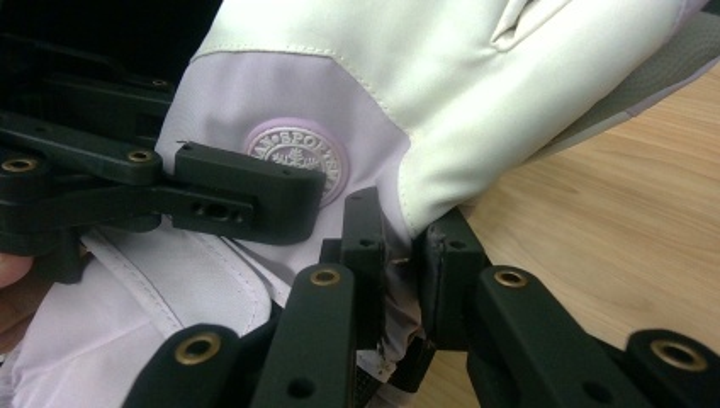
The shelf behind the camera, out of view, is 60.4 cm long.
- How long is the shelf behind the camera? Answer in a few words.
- 60.4 cm
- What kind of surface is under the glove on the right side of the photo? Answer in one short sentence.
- The glove is over a light brown wood-grain surface.
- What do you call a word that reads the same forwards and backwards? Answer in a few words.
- A palindrome
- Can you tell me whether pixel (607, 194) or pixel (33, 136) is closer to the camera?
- Pixel (33, 136)
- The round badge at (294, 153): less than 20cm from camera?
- Yes
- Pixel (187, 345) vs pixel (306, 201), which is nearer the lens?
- Pixel (187, 345)
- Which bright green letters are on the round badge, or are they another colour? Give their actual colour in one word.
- White
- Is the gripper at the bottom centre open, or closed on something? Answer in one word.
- Closed
